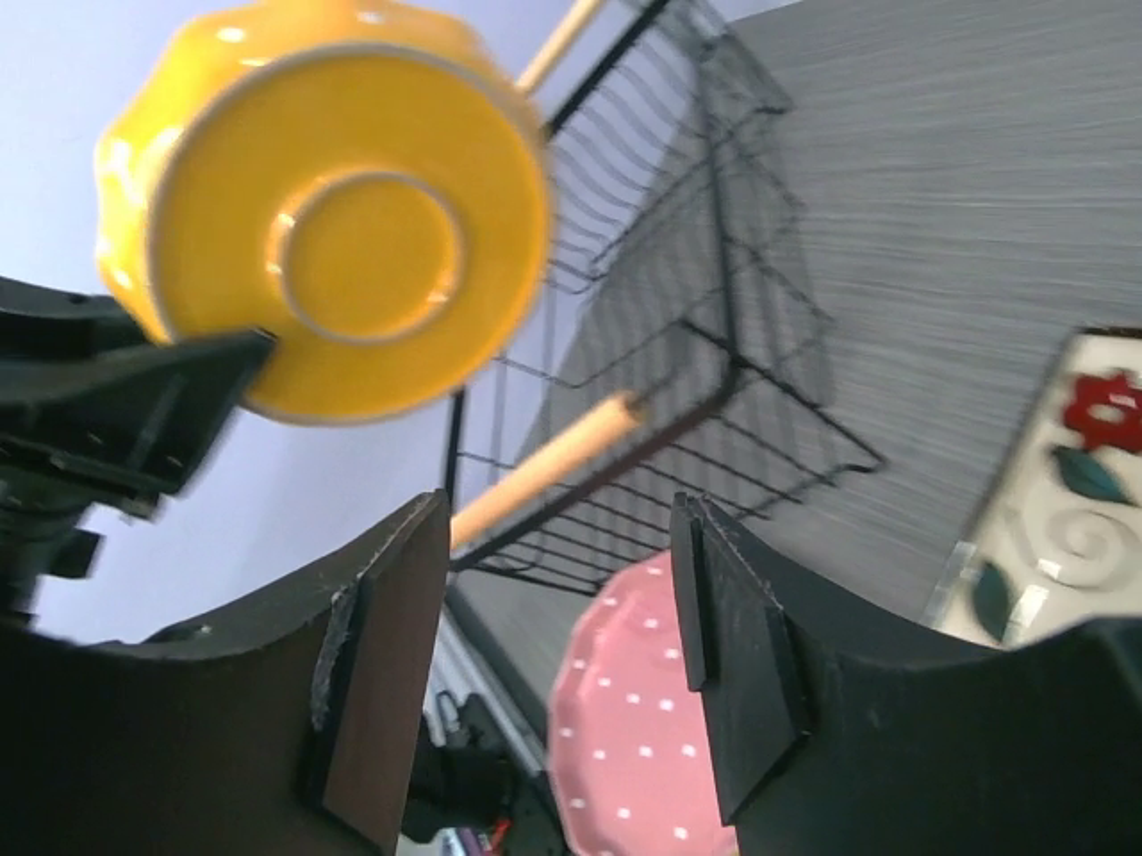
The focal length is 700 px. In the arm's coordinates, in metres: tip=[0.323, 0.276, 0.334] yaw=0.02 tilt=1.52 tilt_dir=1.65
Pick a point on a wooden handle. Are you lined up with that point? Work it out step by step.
Wooden handle: pixel (612, 418)
Going straight down, the gripper lands at: (1085, 729)
Gap right in the picture ≈ -0.082 m
Gap up in the picture ≈ 0.118 m
Picture right, in the arm's axes = (cos(yaw), sin(yaw)) = (cos(0.02), sin(0.02)) = (1.000, 0.020)
Picture up, in the arm's axes = (-sin(yaw), cos(yaw)) = (-0.020, 1.000)
Move = gap right × picture right + gap up × picture up = -0.082 × (1.000, 0.020) + 0.118 × (-0.020, 1.000) = (-0.084, 0.116) m
Goal = tip + move = (0.323, 0.276) + (-0.084, 0.116) = (0.239, 0.392) m
Distance to move = √((-0.084)² + 0.116²) = 0.143 m
Lined up (within 0.02 m)? 0.143 ≥ 0.02, so no
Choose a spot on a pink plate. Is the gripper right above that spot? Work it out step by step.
Pink plate: pixel (632, 776)
Going straight down, the gripper lands at: (1085, 729)
Gap right in the picture ≈ -0.232 m
Gap up in the picture ≈ 0.002 m
Picture right, in the arm's axes = (cos(yaw), sin(yaw)) = (cos(0.02), sin(0.02)) = (1.000, 0.020)
Picture up, in the arm's axes = (-sin(yaw), cos(yaw)) = (-0.020, 1.000)
Move = gap right × picture right + gap up × picture up = -0.232 × (1.000, 0.020) + 0.002 × (-0.020, 1.000) = (-0.232, -0.003) m
Goal = tip + move = (0.323, 0.276) + (-0.232, -0.003) = (0.091, 0.273) m
Distance to move = √((-0.232)² + (-0.003)²) = 0.232 m
Lined up (within 0.02 m)? 0.232 ≥ 0.02, so no
